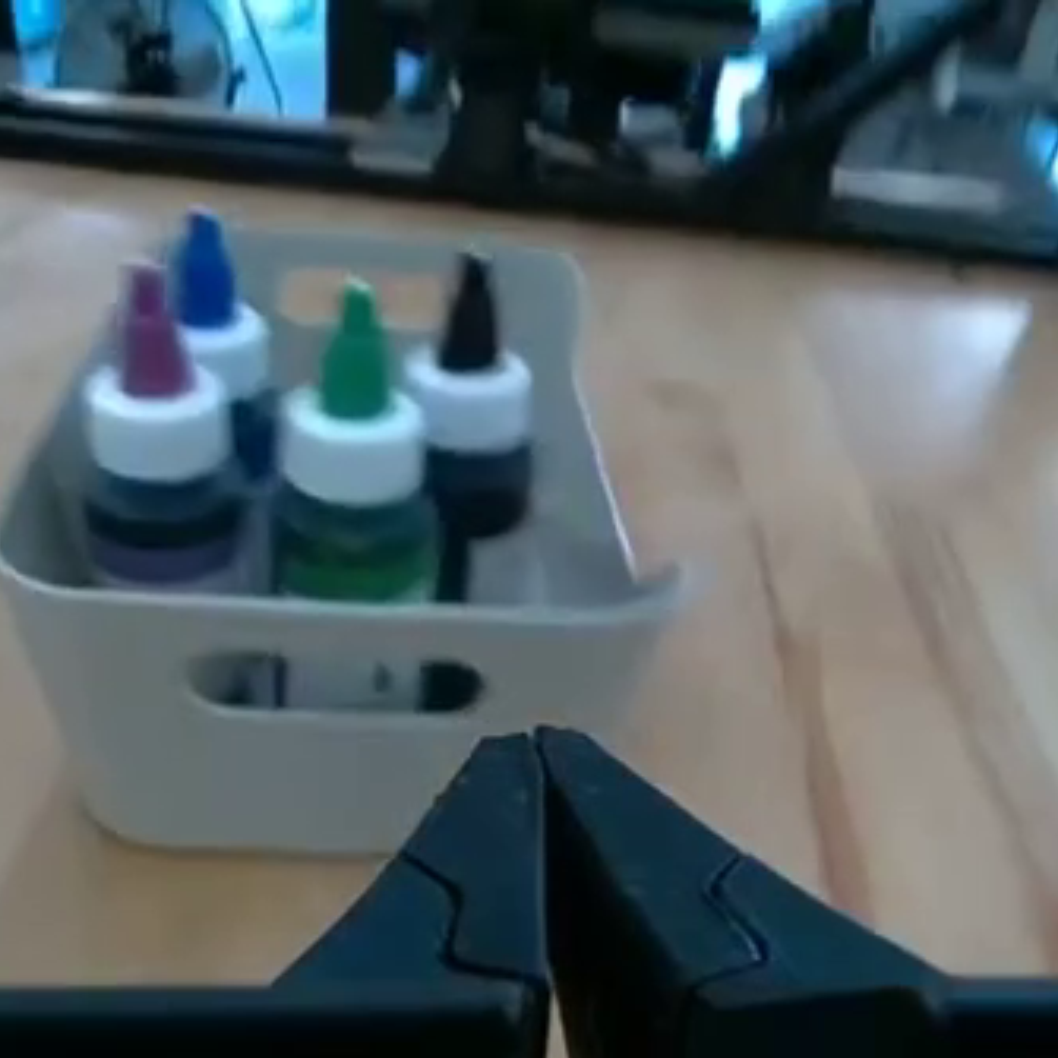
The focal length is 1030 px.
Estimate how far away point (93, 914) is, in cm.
22.7
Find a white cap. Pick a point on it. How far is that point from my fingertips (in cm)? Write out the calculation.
Where the fingertips would meet: pixel (522, 759), depth ≈ 11.0 cm
White cap: pixel (352, 459), depth ≈ 20.5 cm
Ahead = object depth - fingertip depth = 20.5 - 11.0 = 9.5 cm
Right of the fingertips ≈ -2.5 cm
Down from the fingertips ≈ -4.3 cm
Straight-line distance = √(ahead² + right² + down²) = √(9.5² + (-2.5)² + (-4.3)²) = 10.7 cm
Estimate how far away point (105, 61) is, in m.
3.17
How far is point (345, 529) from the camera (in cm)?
21.2
